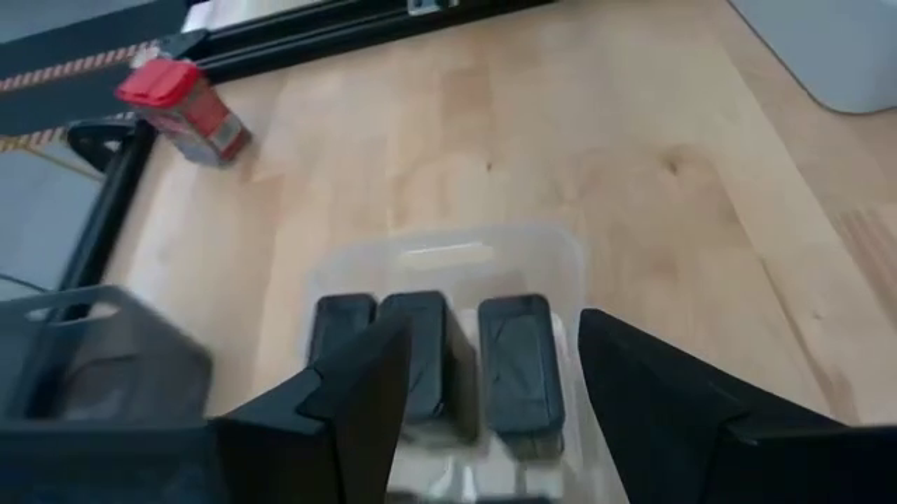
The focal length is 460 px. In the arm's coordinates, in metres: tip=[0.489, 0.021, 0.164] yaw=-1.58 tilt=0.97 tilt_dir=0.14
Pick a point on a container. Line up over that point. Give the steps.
Container: pixel (512, 259)
Going straight down, the gripper lands at: (523, 419)
Error right in the picture ≈ -0.003 m
Error up in the picture ≈ 0.125 m
Picture right, in the arm's axes = (cos(yaw), sin(yaw)) = (cos(-1.58), sin(-1.58)) = (-0.009, -1.000)
Picture up, in the arm's axes = (-sin(yaw), cos(yaw)) = (1.000, -0.009)
Move = error right × picture right + error up × picture up = -0.003 × (-0.009, -1.000) + 0.125 × (1.000, -0.009) = (0.125, 0.002) m
Goal = tip + move = (0.489, 0.021) + (0.125, 0.002) = (0.614, 0.023) m
Distance to move = √(0.125² + 0.002²) = 0.125 m
Lined up before moving (within 0.02 m)? 0.125 ≥ 0.02, so no
